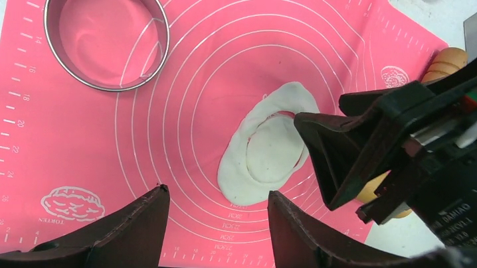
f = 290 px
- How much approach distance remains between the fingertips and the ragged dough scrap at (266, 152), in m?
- 0.10 m
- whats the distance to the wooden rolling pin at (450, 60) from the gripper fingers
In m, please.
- 0.30 m
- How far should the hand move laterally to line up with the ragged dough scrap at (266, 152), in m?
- Right by 0.04 m
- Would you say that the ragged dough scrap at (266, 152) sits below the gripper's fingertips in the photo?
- No
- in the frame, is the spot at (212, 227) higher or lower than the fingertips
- Lower
